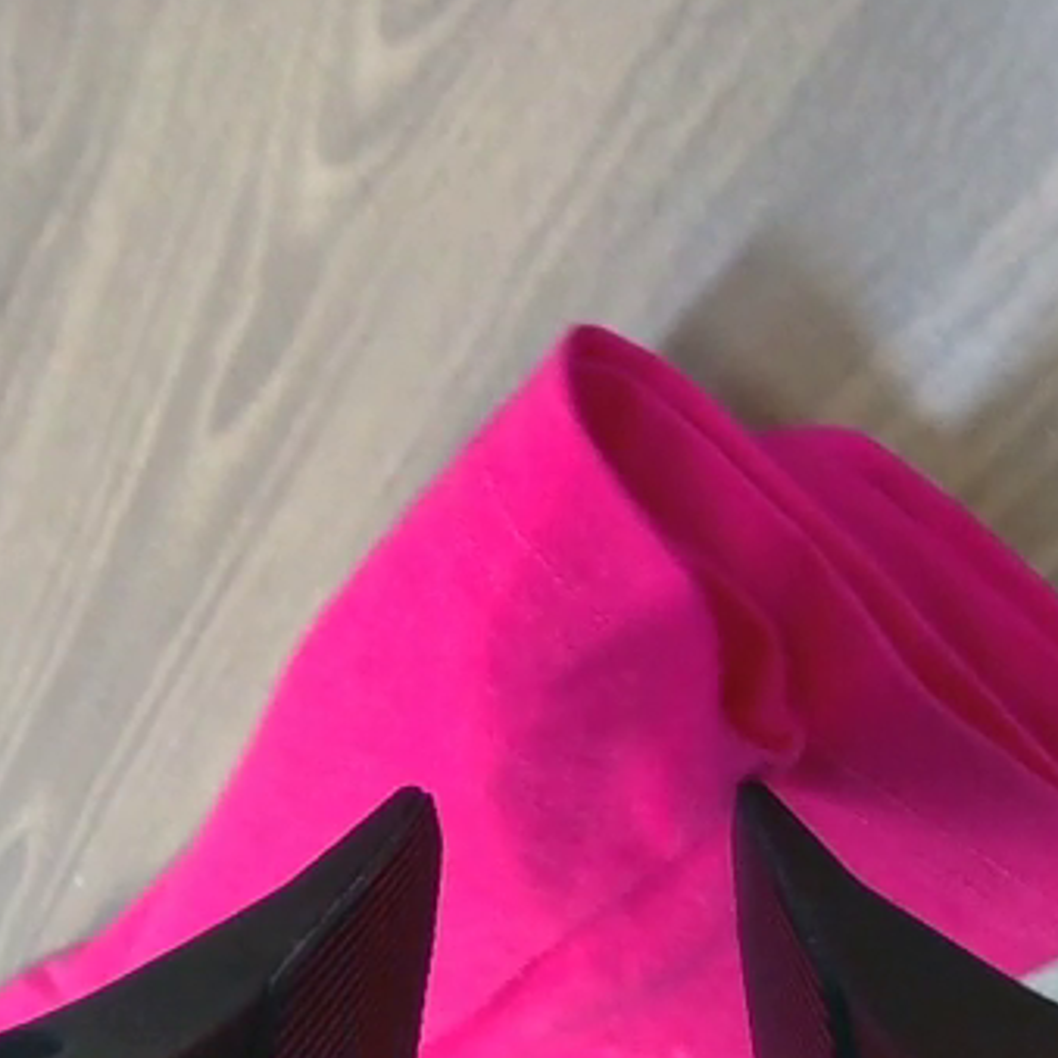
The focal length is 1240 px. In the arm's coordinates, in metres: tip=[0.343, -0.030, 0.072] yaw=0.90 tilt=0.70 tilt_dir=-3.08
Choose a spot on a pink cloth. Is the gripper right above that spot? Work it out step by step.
Pink cloth: at (650, 603)
Where the gripper would land: (650, 762)
Gap right in the picture: about 0.002 m
Gap up in the picture: about 0.023 m
Picture right, in the arm's axes = (cos(yaw), sin(yaw)) = (cos(0.90), sin(0.90)) = (0.622, 0.783)
Picture up, in the arm's axes = (-sin(yaw), cos(yaw)) = (-0.783, 0.622)
Move = gap right * picture right + gap up * picture up = 0.002 * (0.622, 0.783) + 0.023 * (-0.783, 0.622) = (-0.017, 0.016) m
Goal = tip + move = (0.343, -0.030) + (-0.017, 0.016) = (0.326, -0.014) m
Distance to move = sqrt((-0.017)^2 + 0.016^2) = 0.023 m
Lined up (within 0.02 m)? 0.023 >= 0.02, so no
